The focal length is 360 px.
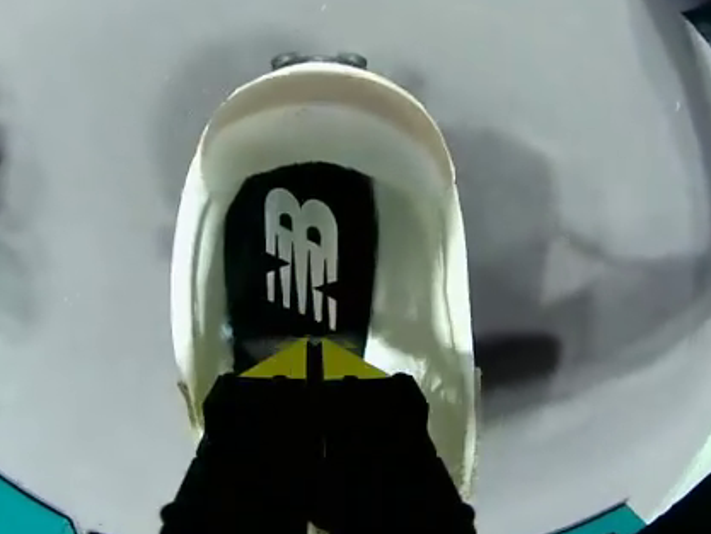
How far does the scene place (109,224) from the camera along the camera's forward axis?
0.516 feet

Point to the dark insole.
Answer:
[297, 251]

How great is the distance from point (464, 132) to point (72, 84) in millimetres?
221

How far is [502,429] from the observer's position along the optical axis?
0.230 m

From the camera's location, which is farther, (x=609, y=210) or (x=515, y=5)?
(x=609, y=210)

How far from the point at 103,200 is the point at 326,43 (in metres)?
0.143

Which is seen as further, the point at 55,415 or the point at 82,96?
the point at 55,415

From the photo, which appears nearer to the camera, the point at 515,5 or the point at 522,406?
the point at 515,5

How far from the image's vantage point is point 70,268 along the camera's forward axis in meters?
0.158

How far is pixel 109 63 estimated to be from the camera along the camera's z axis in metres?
0.137

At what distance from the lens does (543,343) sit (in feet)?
0.713

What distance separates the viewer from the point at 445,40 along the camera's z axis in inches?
6.41

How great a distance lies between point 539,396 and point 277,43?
28.2cm

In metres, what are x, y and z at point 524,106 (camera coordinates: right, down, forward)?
(0.100, -0.089, 0.178)

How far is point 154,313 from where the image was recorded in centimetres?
17.2

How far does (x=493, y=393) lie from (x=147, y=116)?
26.3 cm

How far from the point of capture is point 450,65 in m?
0.167

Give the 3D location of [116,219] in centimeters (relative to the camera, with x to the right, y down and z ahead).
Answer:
(-12.4, -2.1, 15.8)
